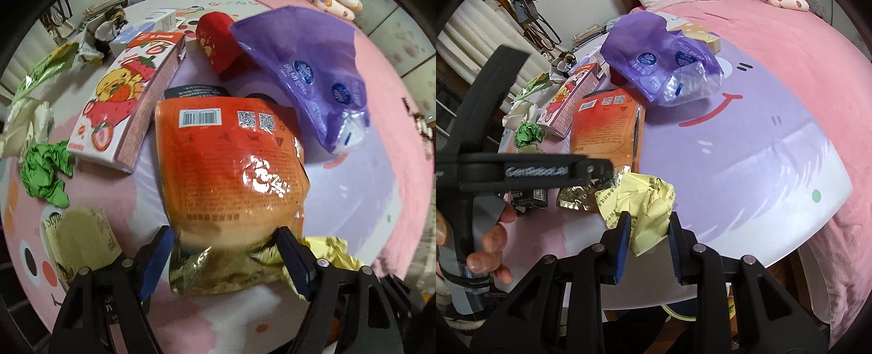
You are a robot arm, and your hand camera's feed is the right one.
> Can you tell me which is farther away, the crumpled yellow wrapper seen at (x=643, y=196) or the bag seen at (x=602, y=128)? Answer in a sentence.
The bag is the farther one.
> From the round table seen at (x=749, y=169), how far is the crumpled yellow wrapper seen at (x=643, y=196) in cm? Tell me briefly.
Roughly 10.2 centimeters.
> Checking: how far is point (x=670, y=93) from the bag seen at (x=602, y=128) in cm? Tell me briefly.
Looks like 8.5 centimeters.
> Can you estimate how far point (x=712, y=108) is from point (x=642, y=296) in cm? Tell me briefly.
roughly 21.4 centimeters
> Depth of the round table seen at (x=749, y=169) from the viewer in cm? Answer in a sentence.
It's 13.9 centimeters away.
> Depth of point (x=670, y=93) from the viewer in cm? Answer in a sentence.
That's 15.9 centimeters.
